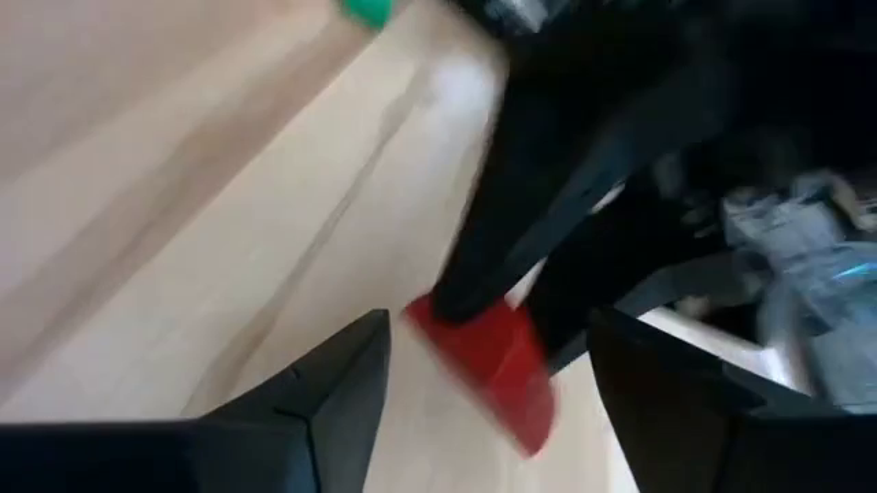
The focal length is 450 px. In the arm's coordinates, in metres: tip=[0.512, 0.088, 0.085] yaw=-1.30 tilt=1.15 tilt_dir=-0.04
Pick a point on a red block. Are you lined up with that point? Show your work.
Red block: pixel (492, 359)
Spot straight below the gripper: (484, 326)
Error right in the image ≈ -0.002 m
Error up in the image ≈ -0.012 m
Image right, in the arm's axes = (cos(yaw), sin(yaw)) = (cos(-1.30), sin(-1.30)) = (0.267, -0.964)
Image up, in the arm's axes = (-sin(yaw), cos(yaw)) = (0.964, 0.267)
Move = error right × image right + error up × image up = -0.002 × (0.267, -0.964) + (-0.012) × (0.964, 0.267) = (-0.012, -0.001) m
New position = tip + move = (0.512, 0.088) + (-0.012, -0.001) = (0.500, 0.087) m
Length of the move = √((-0.012)² + (-0.001)²) = 0.012 m
Lined up (within 0.02 m)? 0.012 < 0.02, so yes
